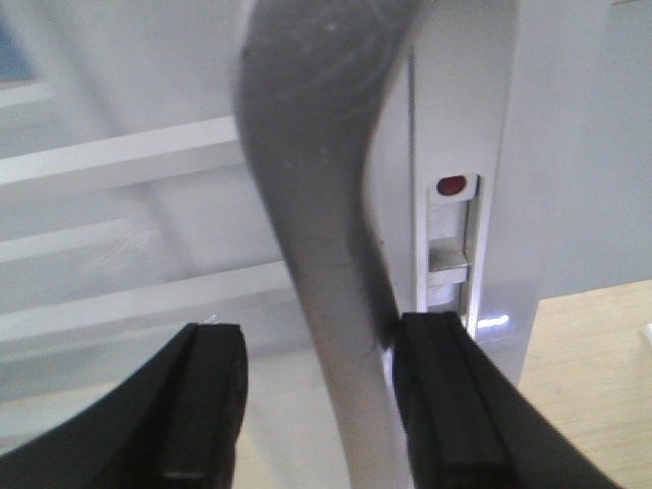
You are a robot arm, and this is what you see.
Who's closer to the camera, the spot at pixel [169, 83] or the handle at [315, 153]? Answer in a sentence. Out of the spot at pixel [169, 83] and the handle at [315, 153], closest to the camera is the handle at [315, 153].
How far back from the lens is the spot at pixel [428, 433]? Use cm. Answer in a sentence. The spot at pixel [428, 433] appears at a camera distance of 7.9 centimeters.
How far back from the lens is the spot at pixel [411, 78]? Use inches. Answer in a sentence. Looking through the camera, the spot at pixel [411, 78] is about 6.3 inches away.
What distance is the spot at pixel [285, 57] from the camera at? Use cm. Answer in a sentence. From the lens, the spot at pixel [285, 57] is about 6.8 centimeters away.
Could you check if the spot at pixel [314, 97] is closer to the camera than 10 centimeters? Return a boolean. true
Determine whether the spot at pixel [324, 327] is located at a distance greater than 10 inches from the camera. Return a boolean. false
